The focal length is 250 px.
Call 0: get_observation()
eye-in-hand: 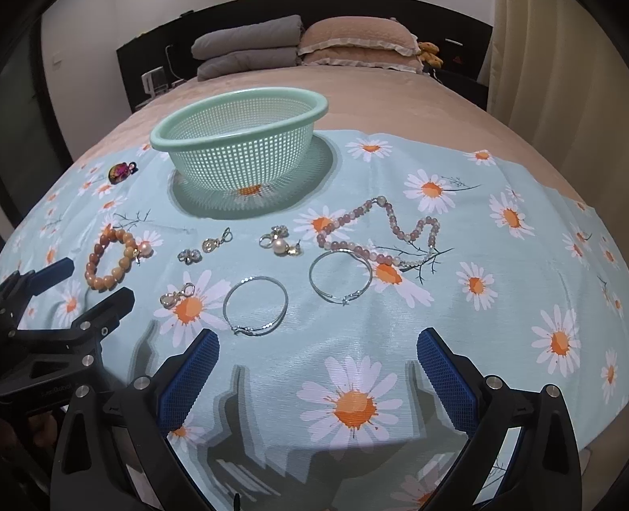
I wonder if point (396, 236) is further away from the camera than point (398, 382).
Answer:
yes
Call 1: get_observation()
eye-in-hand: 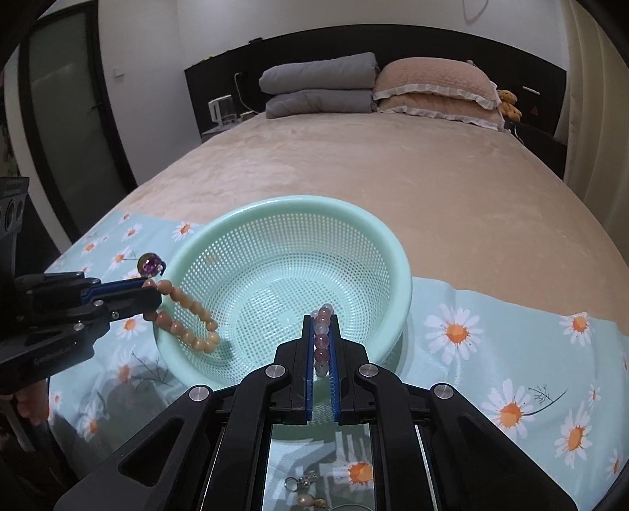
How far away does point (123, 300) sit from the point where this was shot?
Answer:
~12.1 cm
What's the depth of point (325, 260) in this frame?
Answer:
~28.0 cm
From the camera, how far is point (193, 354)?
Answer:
~16.5 cm
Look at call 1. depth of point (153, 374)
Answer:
~19.5 cm
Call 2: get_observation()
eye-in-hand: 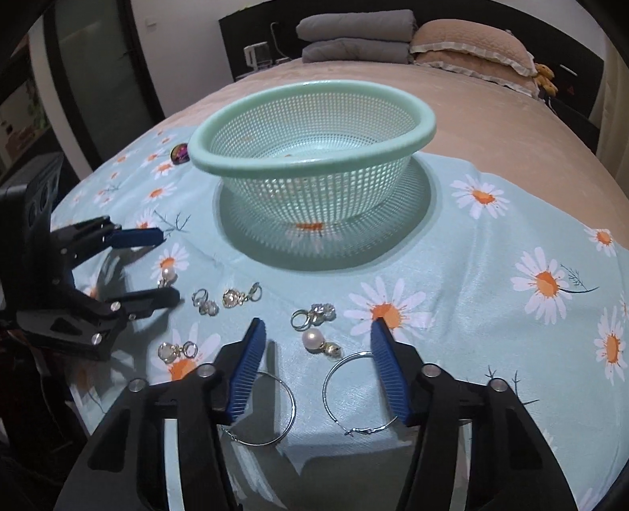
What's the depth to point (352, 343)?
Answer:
~13.1 cm
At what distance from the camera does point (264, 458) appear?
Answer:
~9.2 cm
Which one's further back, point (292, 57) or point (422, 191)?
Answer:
point (292, 57)
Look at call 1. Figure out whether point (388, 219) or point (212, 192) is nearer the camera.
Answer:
point (388, 219)
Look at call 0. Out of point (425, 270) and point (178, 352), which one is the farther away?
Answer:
point (425, 270)
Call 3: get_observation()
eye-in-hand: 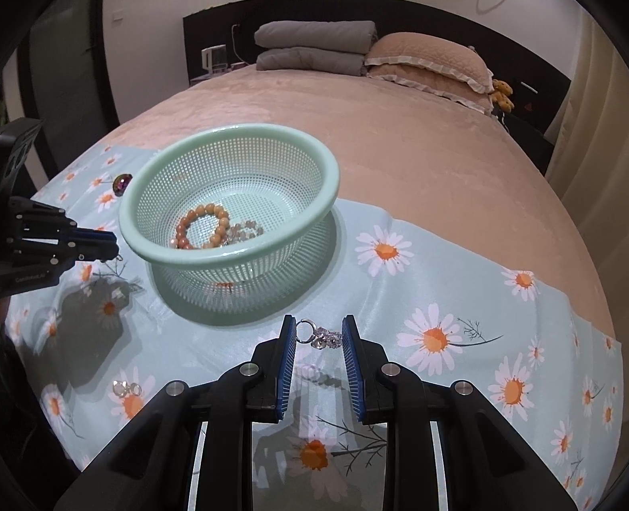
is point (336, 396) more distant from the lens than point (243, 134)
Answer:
no
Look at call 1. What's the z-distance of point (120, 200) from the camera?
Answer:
~137.0 cm
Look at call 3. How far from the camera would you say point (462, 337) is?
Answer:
~18.2 cm
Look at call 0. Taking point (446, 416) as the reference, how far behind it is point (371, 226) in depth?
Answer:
~10.4 cm
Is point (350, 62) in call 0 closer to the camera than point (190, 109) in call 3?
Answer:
no
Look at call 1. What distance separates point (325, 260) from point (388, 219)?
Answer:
~12.7 cm
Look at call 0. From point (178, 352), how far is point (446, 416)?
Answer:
~17.8 cm
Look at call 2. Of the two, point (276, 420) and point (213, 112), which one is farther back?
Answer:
point (213, 112)
